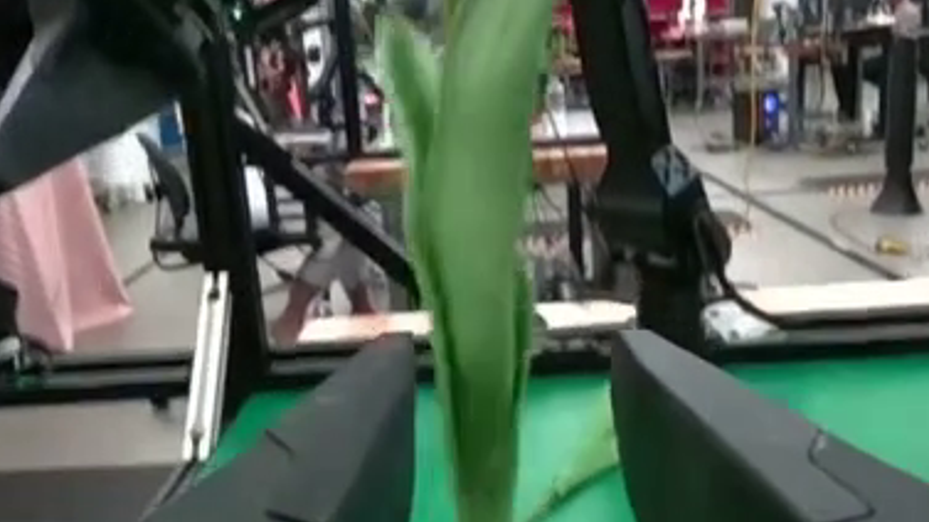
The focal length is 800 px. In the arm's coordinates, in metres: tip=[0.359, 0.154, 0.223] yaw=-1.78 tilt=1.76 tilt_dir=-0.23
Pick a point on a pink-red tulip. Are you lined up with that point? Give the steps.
Pink-red tulip: pixel (479, 291)
Spot straight below the gripper: (507, 369)
Error right in the picture ≈ -0.003 m
Error up in the picture ≈ 0.000 m
Picture right, in the arm's axes = (cos(yaw), sin(yaw)) = (cos(-1.78), sin(-1.78)) = (-0.208, -0.978)
Picture up, in the arm's axes = (-sin(yaw), cos(yaw)) = (0.978, -0.208)
Move = error right * picture right + error up * picture up = -0.003 * (-0.208, -0.978) + 0.000 * (0.978, -0.208) = (0.001, 0.003) m
New position = tip + move = (0.359, 0.154) + (0.001, 0.003) = (0.360, 0.157) m
Distance to move = sqrt(0.001^2 + 0.003^2) = 0.003 m
Lined up (within 0.02 m)? 0.003 < 0.02, so yes
